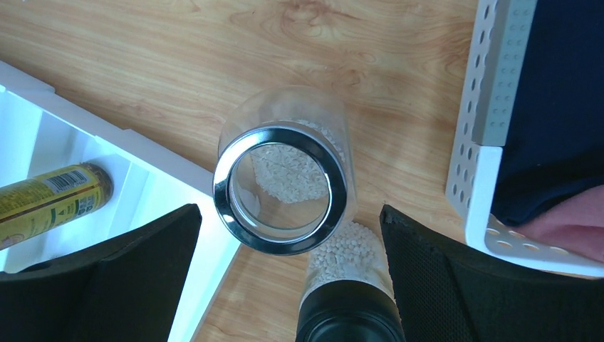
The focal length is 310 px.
Which is closer to your fingertips, the matte black knobbed lid or the white divided tray @ (55, 137)? The matte black knobbed lid.
Looking at this frame, should the TCP go left to align with the bottle @ (45, 201)? (Y/N) Y.
3 centimetres forward along the gripper axis — would that still leave it short of the bottle @ (45, 201)? (Y/N) Y.
